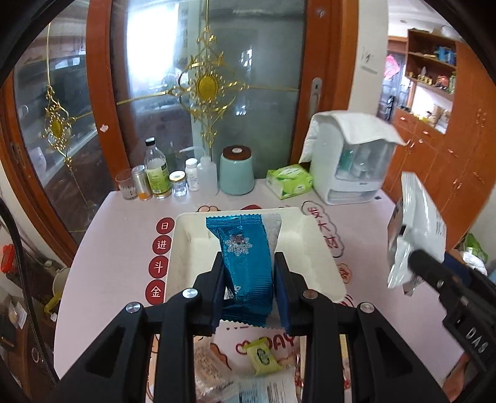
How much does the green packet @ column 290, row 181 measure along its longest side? About 15.3 centimetres
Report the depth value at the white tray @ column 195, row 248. About 45.6 centimetres
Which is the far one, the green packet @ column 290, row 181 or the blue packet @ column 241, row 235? The green packet
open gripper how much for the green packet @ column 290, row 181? About 10.1 centimetres
